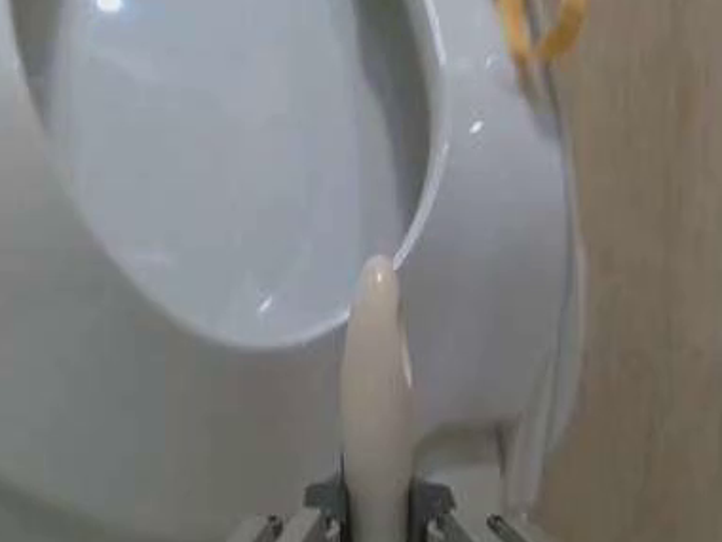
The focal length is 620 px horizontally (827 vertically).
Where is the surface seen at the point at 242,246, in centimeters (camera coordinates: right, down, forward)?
(-6.6, -1.0, 33.6)

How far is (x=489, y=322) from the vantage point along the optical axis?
1.077 feet

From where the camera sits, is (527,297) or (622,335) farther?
(622,335)

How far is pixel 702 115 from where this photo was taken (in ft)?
2.048

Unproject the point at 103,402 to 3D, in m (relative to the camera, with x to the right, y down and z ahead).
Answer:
(-0.103, 0.039, 0.241)

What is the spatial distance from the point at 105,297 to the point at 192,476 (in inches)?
2.85

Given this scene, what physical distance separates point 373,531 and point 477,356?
0.543 ft

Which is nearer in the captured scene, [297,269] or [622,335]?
[297,269]

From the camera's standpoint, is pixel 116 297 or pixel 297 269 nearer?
pixel 116 297

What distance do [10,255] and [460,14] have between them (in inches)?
9.57

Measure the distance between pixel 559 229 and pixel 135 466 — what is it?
0.794 ft

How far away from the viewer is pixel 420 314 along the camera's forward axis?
0.303 metres

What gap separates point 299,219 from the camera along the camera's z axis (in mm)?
356

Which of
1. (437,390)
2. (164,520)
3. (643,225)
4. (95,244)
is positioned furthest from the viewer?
(643,225)

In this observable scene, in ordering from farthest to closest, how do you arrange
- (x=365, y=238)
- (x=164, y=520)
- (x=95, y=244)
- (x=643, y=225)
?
(x=643, y=225) > (x=365, y=238) > (x=164, y=520) > (x=95, y=244)

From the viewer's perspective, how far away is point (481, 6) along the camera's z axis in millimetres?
354

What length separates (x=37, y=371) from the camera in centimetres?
22.8

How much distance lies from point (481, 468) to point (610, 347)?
441 mm

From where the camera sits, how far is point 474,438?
34.3 centimetres

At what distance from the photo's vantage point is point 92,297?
9.12 inches

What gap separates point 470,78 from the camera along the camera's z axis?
1.092 feet

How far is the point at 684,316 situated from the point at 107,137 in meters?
0.589

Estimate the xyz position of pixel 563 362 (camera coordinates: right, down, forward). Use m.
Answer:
(0.118, 0.040, 0.360)
